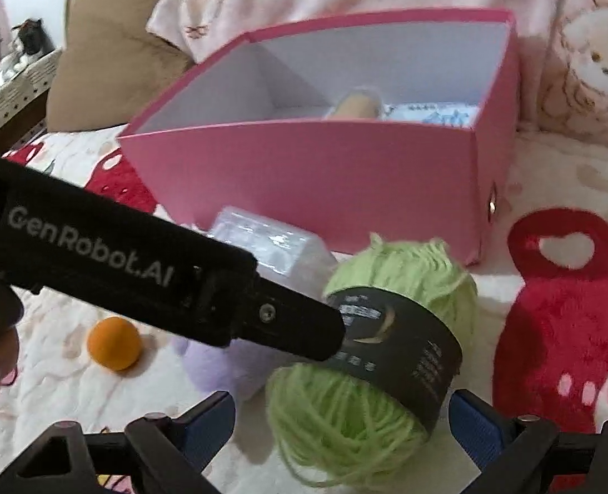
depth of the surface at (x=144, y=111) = 337 mm
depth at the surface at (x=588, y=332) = 183 mm
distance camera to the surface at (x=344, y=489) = 178 mm
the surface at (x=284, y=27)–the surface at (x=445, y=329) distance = 355 mm
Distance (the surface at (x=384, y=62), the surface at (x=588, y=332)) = 299 mm
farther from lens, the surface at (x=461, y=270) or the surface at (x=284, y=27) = the surface at (x=284, y=27)
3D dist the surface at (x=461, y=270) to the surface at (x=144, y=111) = 296 mm
